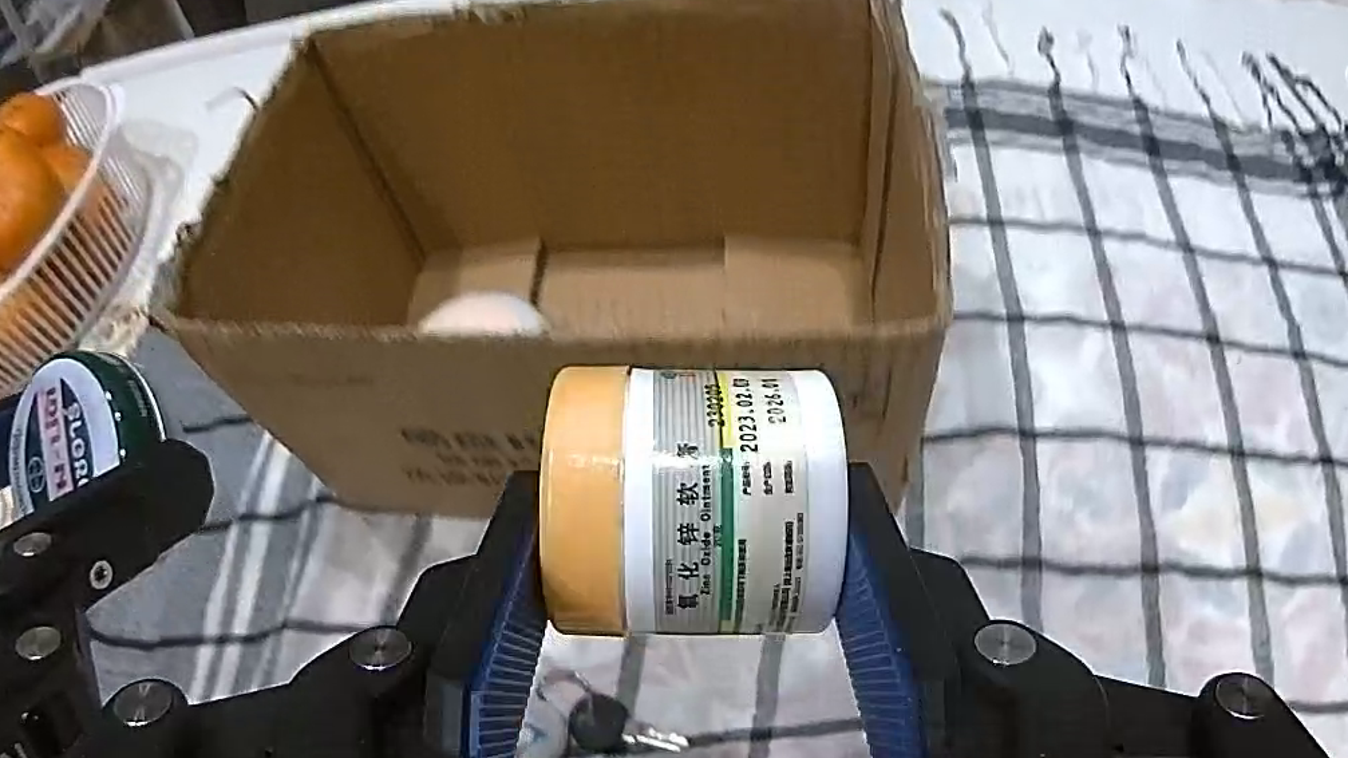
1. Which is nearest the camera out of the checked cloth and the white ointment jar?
the white ointment jar
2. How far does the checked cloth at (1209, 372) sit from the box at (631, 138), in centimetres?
28.0 cm
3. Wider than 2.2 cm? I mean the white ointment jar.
yep
